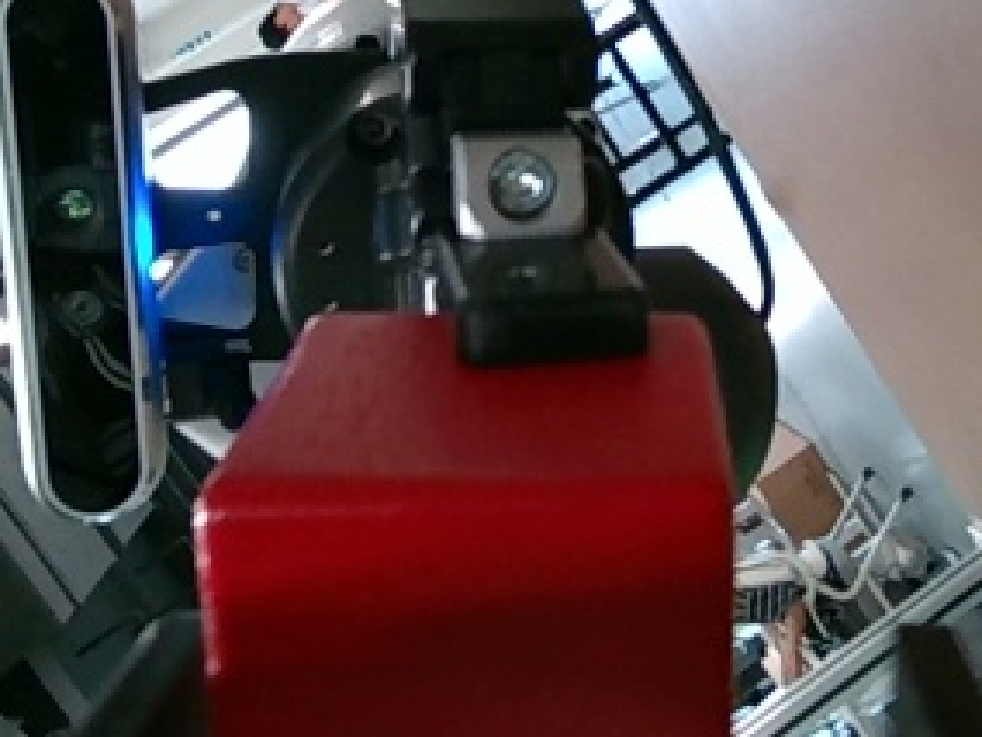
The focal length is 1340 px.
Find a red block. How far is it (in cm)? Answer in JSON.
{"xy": [461, 569], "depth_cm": 12.5}
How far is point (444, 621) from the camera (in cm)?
12.7
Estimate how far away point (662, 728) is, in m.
0.130
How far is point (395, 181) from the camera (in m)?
0.267
